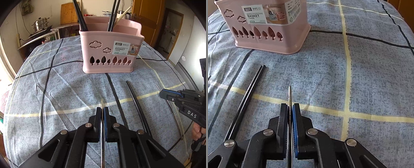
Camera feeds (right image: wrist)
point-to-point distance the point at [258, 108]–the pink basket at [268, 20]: 121 mm
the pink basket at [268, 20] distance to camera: 152 mm
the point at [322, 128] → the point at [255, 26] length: 173 mm
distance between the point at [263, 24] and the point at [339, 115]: 163 mm
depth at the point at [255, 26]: 167 mm
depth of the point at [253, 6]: 133 mm
